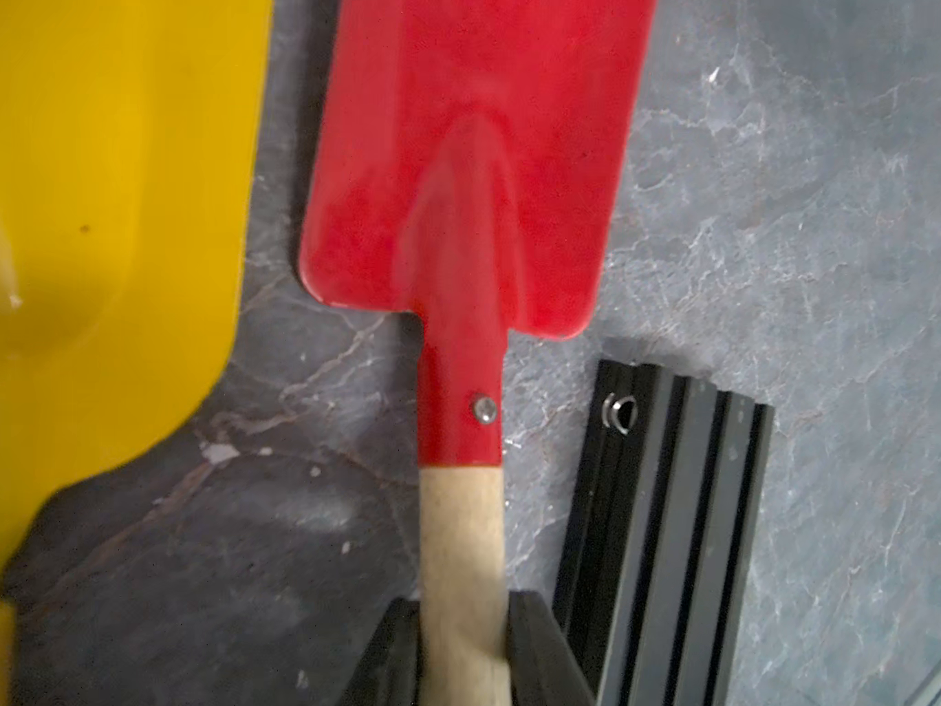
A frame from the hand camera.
The red shovel at (477, 142) lies roughly 9.3 cm from the fingertips.
